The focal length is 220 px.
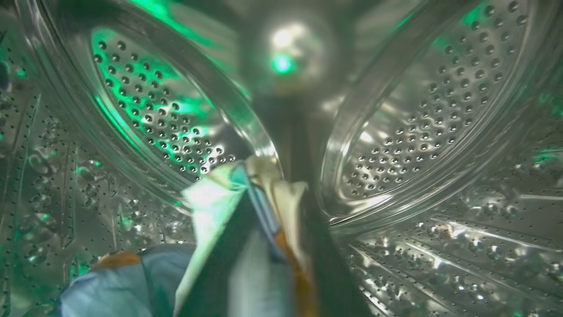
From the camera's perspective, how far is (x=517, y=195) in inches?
6.80

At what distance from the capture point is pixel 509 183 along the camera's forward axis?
176 mm
